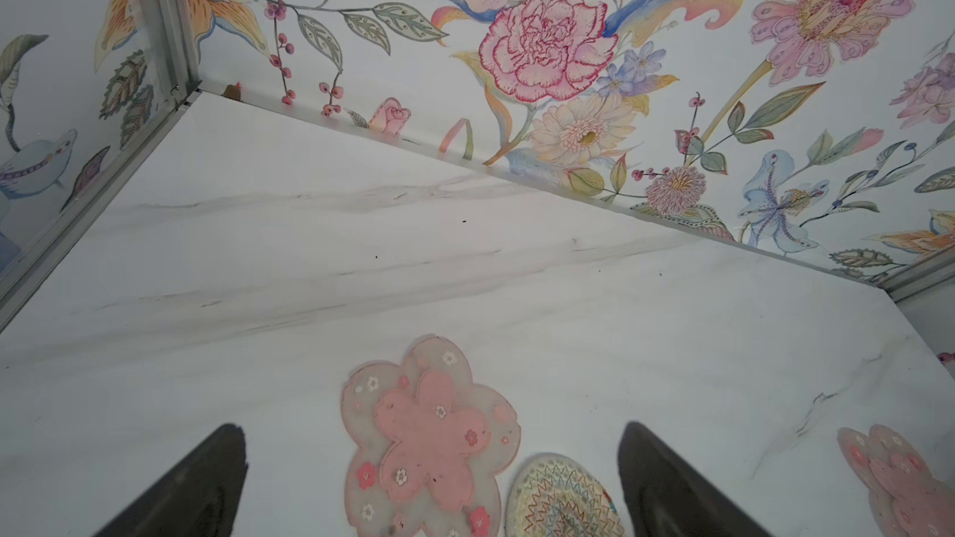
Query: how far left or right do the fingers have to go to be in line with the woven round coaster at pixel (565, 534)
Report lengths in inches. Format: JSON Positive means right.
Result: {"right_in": 4.2}
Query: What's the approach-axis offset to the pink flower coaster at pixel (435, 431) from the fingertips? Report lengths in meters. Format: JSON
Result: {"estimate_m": 0.154}
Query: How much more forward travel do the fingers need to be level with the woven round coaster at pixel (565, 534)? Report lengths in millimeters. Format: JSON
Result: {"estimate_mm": 106}
